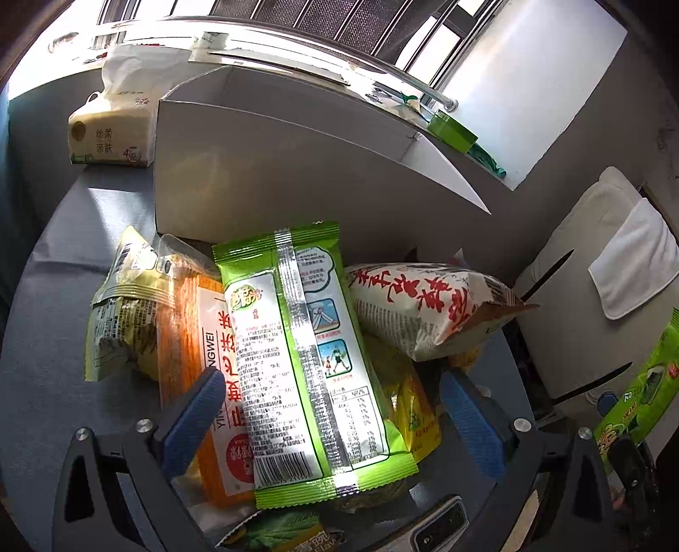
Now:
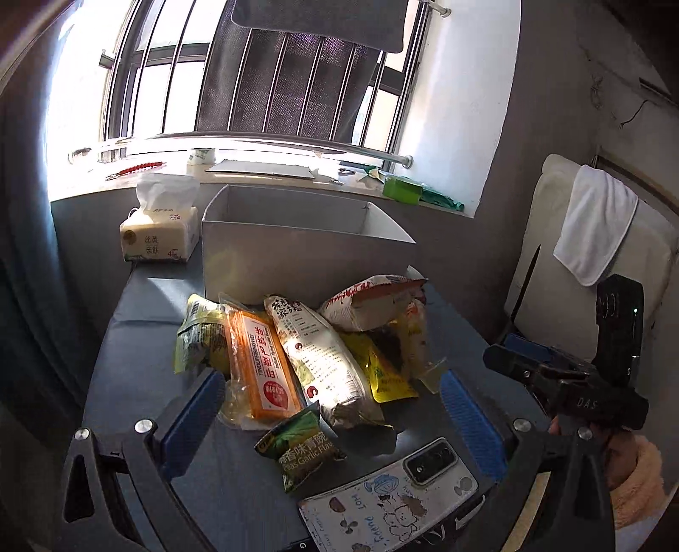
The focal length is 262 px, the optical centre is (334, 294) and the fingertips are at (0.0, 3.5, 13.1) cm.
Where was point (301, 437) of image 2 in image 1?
[291, 542]
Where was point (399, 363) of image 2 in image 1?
[434, 396]
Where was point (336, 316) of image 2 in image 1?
[369, 315]
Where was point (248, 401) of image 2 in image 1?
[198, 472]
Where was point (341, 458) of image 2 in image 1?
[341, 541]
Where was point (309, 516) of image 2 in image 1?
out of view
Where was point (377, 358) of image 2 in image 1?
[414, 395]
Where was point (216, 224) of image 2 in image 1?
[185, 105]
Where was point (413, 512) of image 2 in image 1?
out of view
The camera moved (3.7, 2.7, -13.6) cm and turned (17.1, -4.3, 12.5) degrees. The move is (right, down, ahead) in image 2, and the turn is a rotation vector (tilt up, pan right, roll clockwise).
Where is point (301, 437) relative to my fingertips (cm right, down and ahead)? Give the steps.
Same point in image 1: (291, 542)
Lens distortion: too large to triangulate
Estimated depth: about 17.8 cm
Right of the camera: about -2.5 cm
Down from the camera: about 11.0 cm
Offset = (right, down, depth) - fingertips = (-2.5, 11.0, 17.8) - (0.0, 3.5, 13.1) = (-2.5, 7.5, 4.7) cm
Is that point where the fingertips would close? no
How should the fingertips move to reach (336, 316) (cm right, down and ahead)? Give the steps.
Same point in image 1: (369, 315)
Lens distortion: small
Corrected for the turn = (369, 315) rotated by (-17.1, 4.3, -12.5) degrees = (405, 387)
Shift in y = 387 - 316 = 71 px
Pixels from centre = 387 - 294 = 93 px
Depth = (focal length * move down - pixels from centre * move ahead) / shift = (262 * 2.7 - 93 * (-13.6)) / 71 = (707.4 - (-1264.8)) / 71 = 1972.2 / 71 = 27.8 cm
Right of the camera = (x - centre x) * depth / focal length = (336 - 334) * 27.8 / 262 = 0.2 cm
Down from the camera = (y - centre y) * depth / focal length = (316 - 294) * 27.8 / 262 = 2.3 cm
Offset = (right, down, depth) - fingertips = (0.2, 2.3, 27.8) - (0.0, 3.5, 13.1) = (0.2, -1.2, 14.7) cm
Is that point where the fingertips would close? no
